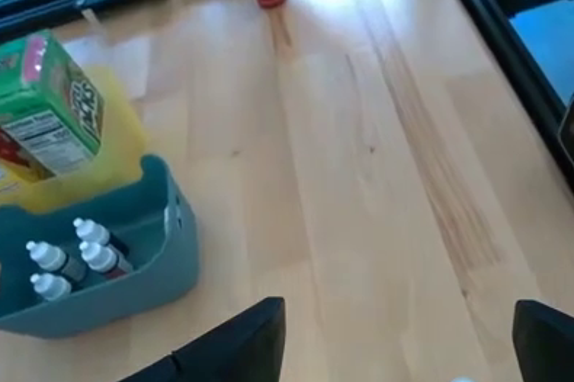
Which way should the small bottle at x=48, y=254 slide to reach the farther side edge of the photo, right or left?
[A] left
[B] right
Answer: [B]
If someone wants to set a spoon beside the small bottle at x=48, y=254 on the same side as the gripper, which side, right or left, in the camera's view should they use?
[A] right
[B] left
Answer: [A]
